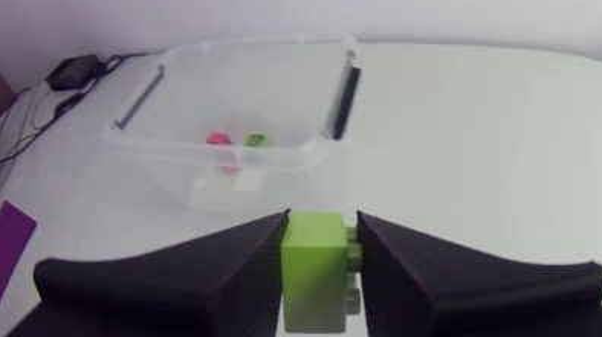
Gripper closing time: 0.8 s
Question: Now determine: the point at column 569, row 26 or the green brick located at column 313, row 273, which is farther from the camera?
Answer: point at column 569, row 26

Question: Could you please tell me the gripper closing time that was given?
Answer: 0.8 s

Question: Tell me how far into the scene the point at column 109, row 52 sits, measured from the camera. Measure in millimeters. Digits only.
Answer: 962

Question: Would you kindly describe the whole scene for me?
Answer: A dark gripper is holding a green toy brick above a white surface. Behind it is a clear plastic bin with a few small colourful pieces inside. Black cables and a dark device sit at the left, along with part of a purple object.

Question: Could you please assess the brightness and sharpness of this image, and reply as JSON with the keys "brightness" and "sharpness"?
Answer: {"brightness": "bright", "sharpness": "slightly soft"}

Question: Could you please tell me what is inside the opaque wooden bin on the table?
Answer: The bin is actually clear plastic; small colourful pieces are inside.

